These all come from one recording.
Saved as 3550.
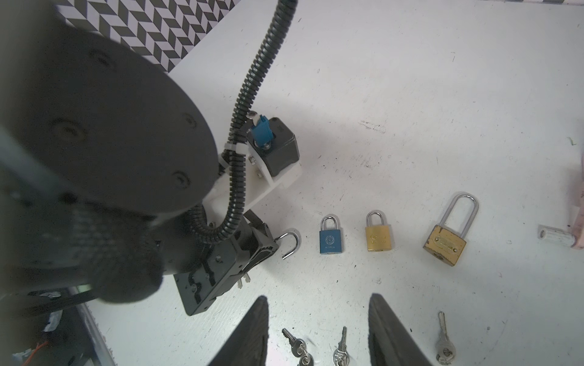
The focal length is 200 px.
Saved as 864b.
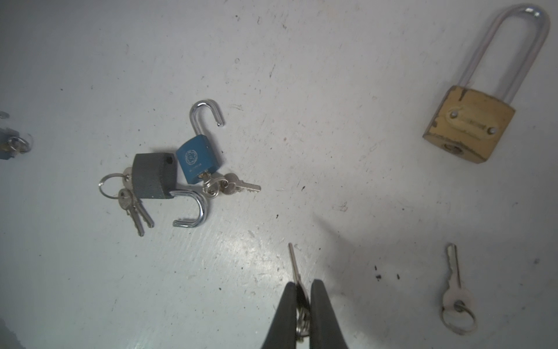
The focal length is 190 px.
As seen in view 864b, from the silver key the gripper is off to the right.
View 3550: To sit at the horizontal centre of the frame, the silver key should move left.
